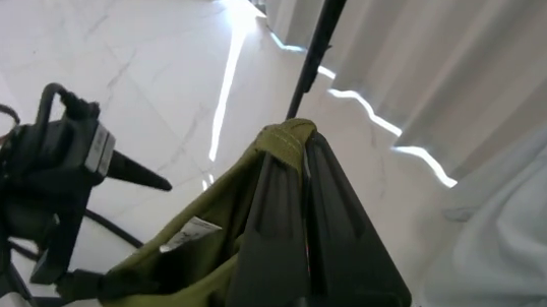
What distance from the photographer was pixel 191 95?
138.8cm

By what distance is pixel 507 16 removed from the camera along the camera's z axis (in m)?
1.010

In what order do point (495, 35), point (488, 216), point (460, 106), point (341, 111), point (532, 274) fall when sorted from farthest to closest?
point (341, 111) > point (460, 106) > point (495, 35) > point (488, 216) > point (532, 274)

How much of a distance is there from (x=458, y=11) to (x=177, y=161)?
1106 millimetres

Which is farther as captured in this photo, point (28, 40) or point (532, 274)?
point (28, 40)

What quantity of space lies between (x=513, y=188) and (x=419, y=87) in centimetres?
85.5

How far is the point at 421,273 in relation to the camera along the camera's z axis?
1.099m

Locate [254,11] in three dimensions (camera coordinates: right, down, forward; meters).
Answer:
(-0.110, -0.822, 1.869)

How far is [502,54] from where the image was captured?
106.8 cm

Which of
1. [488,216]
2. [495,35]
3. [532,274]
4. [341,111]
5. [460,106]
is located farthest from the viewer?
[341,111]

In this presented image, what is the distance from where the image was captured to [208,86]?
1.440m

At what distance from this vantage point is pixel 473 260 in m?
0.549

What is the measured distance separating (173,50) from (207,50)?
0.540ft

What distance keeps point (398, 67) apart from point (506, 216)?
0.966m

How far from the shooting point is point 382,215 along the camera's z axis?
1.214 m

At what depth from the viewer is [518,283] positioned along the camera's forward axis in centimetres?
43.1

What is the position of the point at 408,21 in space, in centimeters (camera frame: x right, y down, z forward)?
(52.2, -51.2, 125.9)

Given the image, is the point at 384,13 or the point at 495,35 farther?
the point at 384,13

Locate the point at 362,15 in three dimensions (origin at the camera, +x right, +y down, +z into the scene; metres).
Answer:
(0.374, -0.582, 1.366)

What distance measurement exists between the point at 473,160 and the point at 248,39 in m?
1.188

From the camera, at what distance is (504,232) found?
503mm

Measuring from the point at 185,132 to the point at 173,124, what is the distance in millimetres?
63

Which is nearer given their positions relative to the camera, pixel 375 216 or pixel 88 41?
pixel 375 216
